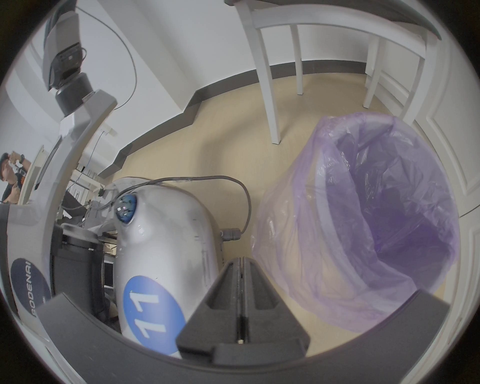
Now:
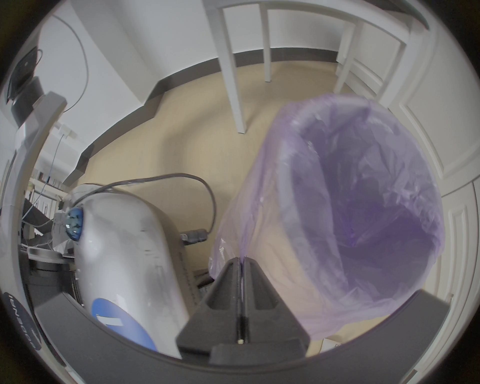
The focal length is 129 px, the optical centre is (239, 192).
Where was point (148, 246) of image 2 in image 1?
[197, 233]
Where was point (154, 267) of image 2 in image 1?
[201, 252]
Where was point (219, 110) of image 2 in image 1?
[255, 121]
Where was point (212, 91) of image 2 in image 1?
[248, 102]
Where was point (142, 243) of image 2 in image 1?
[192, 230]
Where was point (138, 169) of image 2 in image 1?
[176, 170]
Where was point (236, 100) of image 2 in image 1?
[273, 113]
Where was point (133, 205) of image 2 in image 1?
[183, 198]
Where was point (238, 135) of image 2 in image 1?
[272, 145]
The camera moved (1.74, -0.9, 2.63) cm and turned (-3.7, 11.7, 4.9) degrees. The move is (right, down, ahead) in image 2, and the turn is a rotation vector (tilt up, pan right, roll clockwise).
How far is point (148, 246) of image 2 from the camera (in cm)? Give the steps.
Same point in image 1: (197, 233)
Lens distortion: too large to triangulate
Estimated depth ≈ 10.4 cm
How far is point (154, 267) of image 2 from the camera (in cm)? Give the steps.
Same point in image 1: (201, 252)
Lens distortion: too large to triangulate
Estimated depth ≈ 9.7 cm
